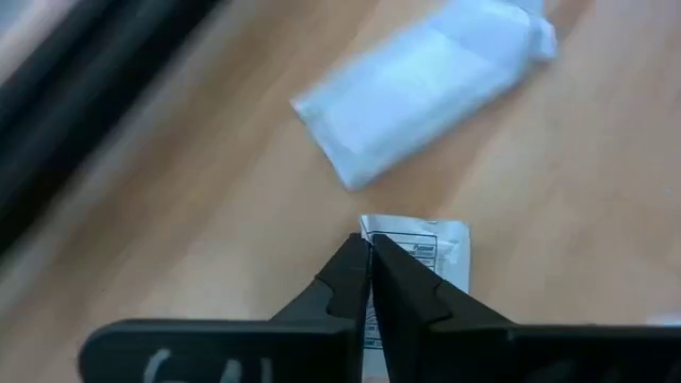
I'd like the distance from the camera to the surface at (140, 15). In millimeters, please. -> Around 94 millimetres.
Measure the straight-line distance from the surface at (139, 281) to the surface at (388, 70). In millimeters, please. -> Around 97 millimetres.
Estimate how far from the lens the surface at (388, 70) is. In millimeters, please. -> Around 105 millimetres.
